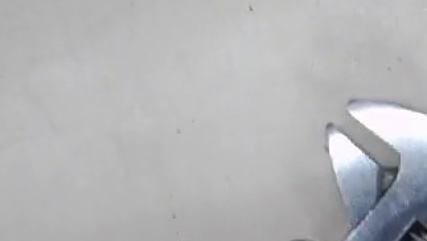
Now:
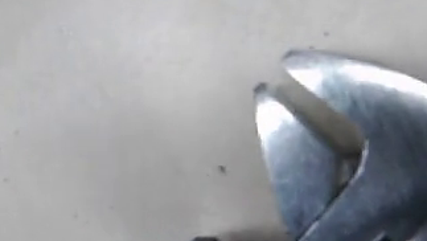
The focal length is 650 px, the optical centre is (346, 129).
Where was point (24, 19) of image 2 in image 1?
[183, 53]
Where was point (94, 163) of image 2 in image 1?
[221, 147]
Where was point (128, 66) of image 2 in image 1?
[247, 84]
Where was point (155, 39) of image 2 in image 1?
[265, 67]
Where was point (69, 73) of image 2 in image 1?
[209, 88]
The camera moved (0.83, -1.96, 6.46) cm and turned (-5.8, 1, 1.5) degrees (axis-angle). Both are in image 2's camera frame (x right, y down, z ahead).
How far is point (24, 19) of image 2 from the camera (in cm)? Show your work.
In image 1: (183, 53)
Lens distortion: small
Without the rotation = (183, 53) rotated by (5.8, -1, -1.5) degrees = (165, -11)
Parallax in x = 165 − 24 = 141 px
Pixels from centre = 165 − 346 = -181 px
Depth = (focal length × move right − pixels from centre × move ahead) / parallax = (650 × 0.83 − (-181) × 6.46) / 141 = (539.5 − (-1169.26)) / 141 = 1708.76 / 141 = 12.1 cm
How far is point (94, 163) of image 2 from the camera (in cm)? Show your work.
In image 1: (221, 147)
Lens distortion: small
Without the rotation = (221, 147) rotated by (5.8, -1, -1.5) degrees = (209, 85)
Parallax in x = 209 − 94 = 115 px
Pixels from centre = 209 − 346 = -137 px
Depth = (focal length × move right − pixels from centre × move ahead) / parallax = (650 × 0.83 − (-137) × 6.46) / 115 = (539.5 − (-885.02)) / 115 = 1424.52 / 115 = 12.4 cm
